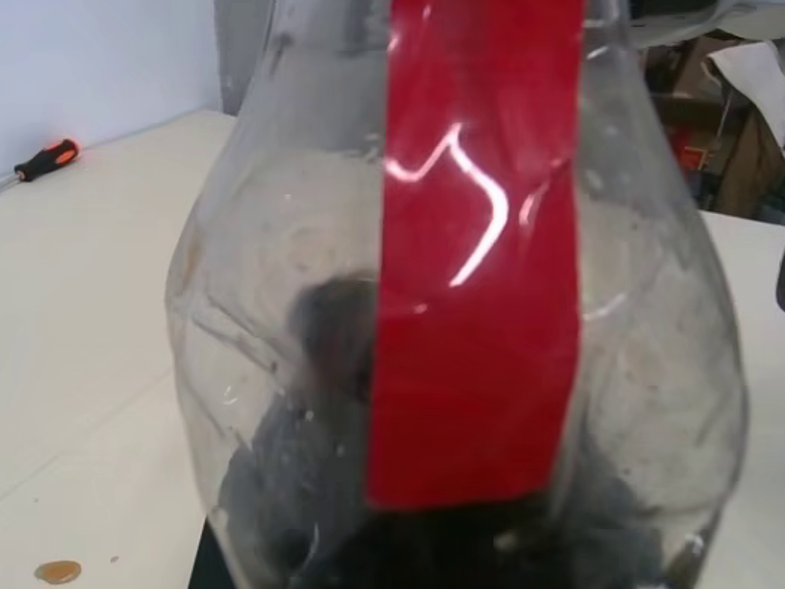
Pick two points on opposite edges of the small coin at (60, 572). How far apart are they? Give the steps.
Physical size ≈ 2.0 cm
Edges: (35, 576), (81, 569)
Apparent size = √((81 − 35)² + (576 − 569)²) = 47 px
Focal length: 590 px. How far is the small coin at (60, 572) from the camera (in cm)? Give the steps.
Depth = focal length × physical size / apparent size = 590 × 2.0 / 47 = 25.1 cm
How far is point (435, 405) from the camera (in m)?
0.061
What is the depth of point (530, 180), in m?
0.060
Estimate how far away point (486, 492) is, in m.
0.063
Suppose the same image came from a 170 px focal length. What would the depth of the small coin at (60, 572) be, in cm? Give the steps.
Depth = focal length × physical size / apparent size = 170 × 2.0 / 47 = 7.2 cm
